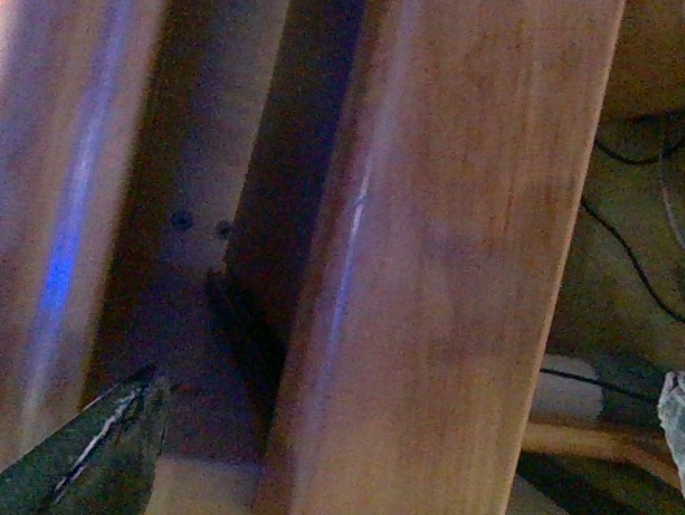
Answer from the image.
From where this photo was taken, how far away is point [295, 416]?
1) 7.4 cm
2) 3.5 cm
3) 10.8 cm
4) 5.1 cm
3
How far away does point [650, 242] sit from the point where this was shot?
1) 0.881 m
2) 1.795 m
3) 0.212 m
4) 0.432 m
1
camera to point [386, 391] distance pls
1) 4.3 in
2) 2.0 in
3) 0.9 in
1
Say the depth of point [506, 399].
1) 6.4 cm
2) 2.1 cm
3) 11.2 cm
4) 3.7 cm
3
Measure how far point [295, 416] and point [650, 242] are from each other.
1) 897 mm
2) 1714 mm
1
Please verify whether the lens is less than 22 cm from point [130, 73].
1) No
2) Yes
2
